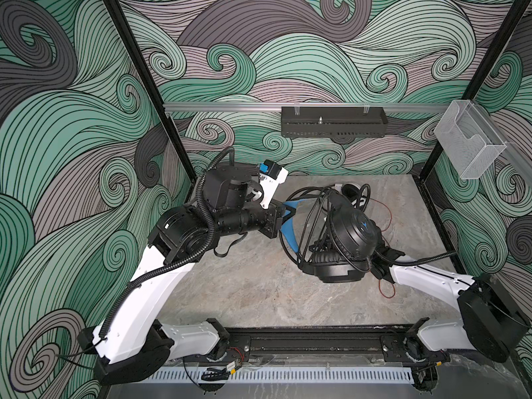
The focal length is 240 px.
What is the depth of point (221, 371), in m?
0.72
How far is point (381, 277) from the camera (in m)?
0.64
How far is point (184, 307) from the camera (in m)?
0.83
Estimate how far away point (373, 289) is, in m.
0.88
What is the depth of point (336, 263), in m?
0.41
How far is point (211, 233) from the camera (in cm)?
37.1
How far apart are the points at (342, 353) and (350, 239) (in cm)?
54.3
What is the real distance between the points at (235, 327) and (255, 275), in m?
0.18
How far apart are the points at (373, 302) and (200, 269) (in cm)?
64.7
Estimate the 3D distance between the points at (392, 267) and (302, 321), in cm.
38.2
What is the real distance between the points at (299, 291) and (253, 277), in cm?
17.7
